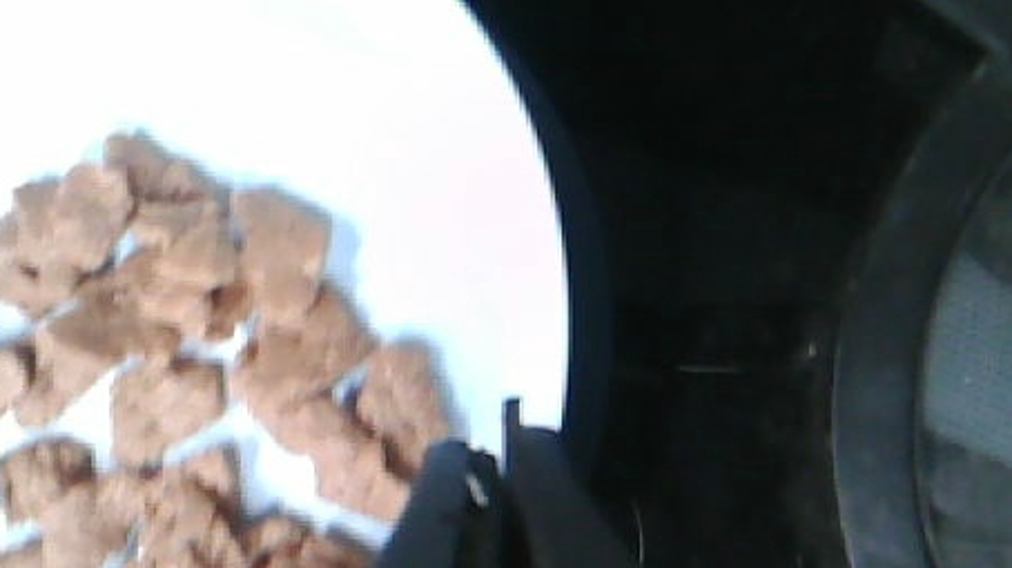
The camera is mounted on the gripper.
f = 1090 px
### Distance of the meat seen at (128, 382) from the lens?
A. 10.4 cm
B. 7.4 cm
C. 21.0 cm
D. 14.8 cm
C

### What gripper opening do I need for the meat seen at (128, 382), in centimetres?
1.6 cm

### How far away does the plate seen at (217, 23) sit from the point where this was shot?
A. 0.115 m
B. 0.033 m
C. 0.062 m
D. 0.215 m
D

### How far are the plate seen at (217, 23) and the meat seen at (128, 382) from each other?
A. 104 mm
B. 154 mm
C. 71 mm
C

